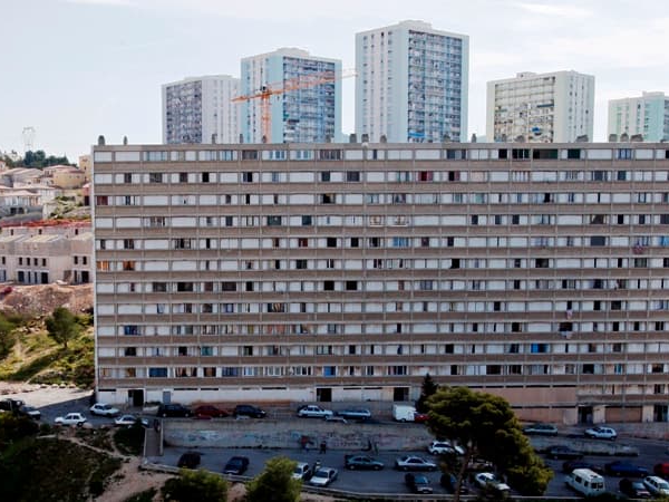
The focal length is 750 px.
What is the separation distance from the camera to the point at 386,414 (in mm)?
62851

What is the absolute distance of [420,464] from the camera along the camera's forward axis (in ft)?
181

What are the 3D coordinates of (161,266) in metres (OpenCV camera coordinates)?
(-14.38, 1.25, 63.07)

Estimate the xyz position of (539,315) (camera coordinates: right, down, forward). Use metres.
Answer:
(17.54, 5.50, 63.13)

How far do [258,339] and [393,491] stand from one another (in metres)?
18.5

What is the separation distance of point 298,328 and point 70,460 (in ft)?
65.3

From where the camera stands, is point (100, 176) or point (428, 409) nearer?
point (428, 409)

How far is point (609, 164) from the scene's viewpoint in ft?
203

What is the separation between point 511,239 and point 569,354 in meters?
11.2

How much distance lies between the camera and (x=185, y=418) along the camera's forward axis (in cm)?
6022

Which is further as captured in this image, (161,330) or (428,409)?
(161,330)

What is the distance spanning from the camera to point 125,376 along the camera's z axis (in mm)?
63786

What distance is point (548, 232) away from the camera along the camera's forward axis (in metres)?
62.6

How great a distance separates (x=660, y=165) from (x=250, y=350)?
125 feet

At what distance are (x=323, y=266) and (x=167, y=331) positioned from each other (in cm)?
1418

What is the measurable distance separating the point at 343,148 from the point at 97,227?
2128 cm

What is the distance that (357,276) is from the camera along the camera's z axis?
63028 mm

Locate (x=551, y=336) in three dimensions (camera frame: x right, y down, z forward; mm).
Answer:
(18643, 7341, 63248)

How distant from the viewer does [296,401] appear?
210 feet

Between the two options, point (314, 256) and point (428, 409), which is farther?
point (314, 256)

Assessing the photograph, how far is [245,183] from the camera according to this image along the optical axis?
62.5 meters
